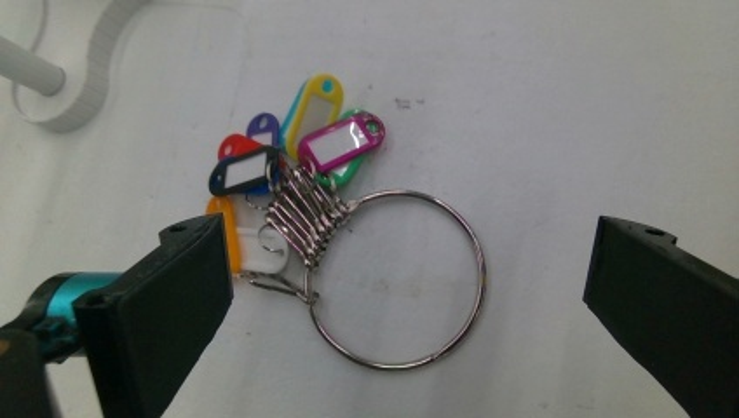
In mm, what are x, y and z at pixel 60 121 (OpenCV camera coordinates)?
(-193, -55, 234)

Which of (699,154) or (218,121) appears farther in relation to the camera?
(218,121)

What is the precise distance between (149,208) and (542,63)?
0.764 ft

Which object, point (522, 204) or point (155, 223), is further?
point (155, 223)

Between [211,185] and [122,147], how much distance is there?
0.078 m

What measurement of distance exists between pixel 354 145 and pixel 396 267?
0.214ft

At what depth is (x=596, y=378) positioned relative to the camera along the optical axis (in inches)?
6.45

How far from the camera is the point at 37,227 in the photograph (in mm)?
233

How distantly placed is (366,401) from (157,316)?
142 mm

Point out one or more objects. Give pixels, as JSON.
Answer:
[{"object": "large metal key ring", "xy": [483, 276]}]

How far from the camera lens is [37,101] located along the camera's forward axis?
0.772ft

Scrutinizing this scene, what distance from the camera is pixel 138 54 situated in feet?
0.799

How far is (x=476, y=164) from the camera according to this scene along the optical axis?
19.1 cm

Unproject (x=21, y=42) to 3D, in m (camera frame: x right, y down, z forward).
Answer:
(-0.231, -0.111, 0.250)

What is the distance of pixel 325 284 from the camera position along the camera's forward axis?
0.194 meters

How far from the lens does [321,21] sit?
223 millimetres

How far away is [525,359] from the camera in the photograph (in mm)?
170

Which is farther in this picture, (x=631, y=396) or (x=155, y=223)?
(x=155, y=223)
